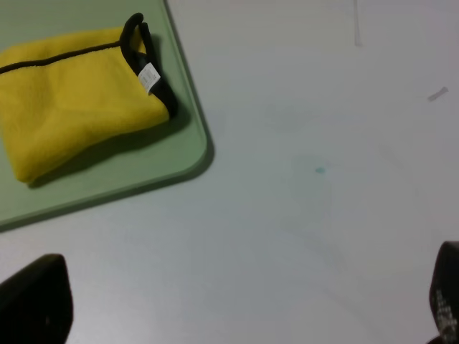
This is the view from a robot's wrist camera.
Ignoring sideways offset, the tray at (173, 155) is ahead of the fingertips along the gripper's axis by 31.3 cm.
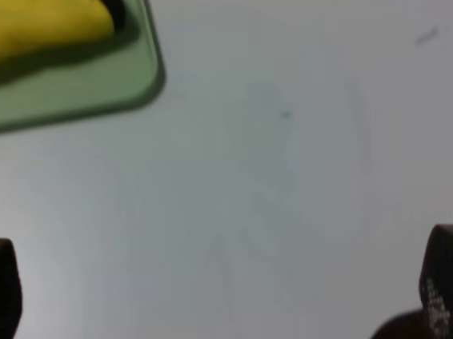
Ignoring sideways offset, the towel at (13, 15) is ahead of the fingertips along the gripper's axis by 29.7 cm.
